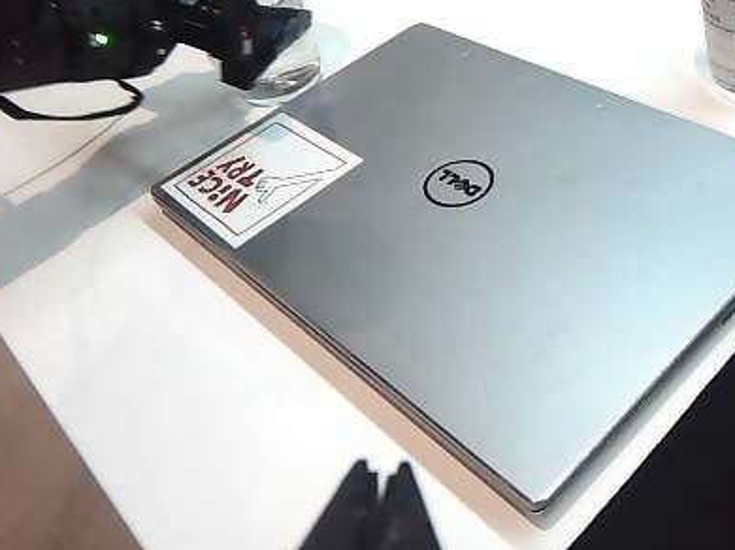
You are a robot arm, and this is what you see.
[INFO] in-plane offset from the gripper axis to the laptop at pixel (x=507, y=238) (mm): right 24 and down 178
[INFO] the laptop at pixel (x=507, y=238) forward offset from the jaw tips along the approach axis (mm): 290
